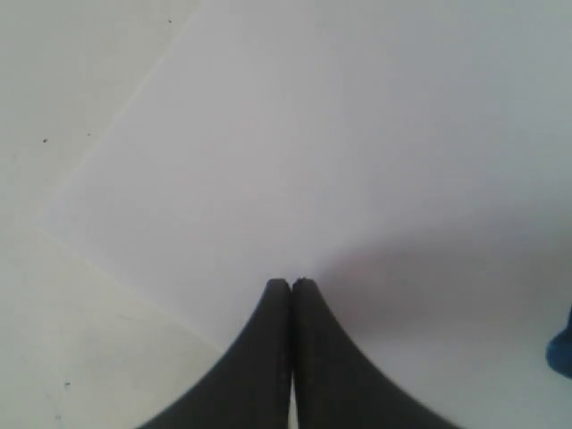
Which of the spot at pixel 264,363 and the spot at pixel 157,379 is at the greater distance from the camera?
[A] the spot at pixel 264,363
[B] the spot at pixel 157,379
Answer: B
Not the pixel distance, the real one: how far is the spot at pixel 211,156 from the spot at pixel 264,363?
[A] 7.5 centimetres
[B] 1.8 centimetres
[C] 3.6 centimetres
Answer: A
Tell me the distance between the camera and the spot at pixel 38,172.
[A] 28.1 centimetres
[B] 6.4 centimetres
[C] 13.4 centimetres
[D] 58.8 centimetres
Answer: C
